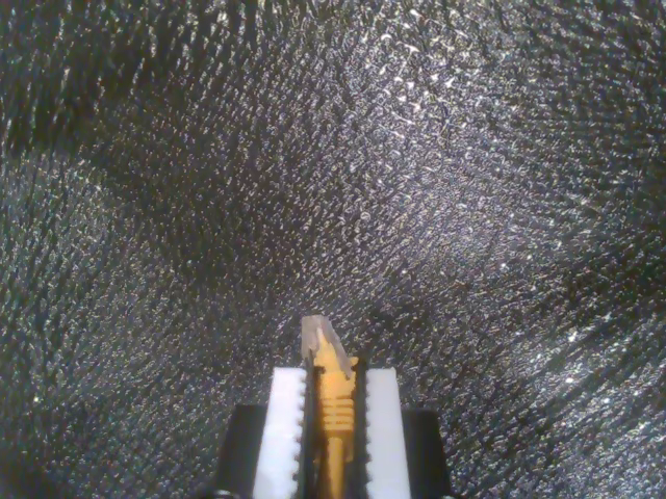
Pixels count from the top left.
From the lens, the point at x=238, y=151 is about 0.358m away.
From the viewpoint of this photo, the point at x=129, y=442 is 0.346m away.
Seen from the camera, the point at x=494, y=287 lies at a depth of 0.317m.
As far as I can tell, the point at x=418, y=101 is 0.341m from the camera.
Going straight from the point at x=238, y=151 to the point at x=418, y=101 covers 0.104m.
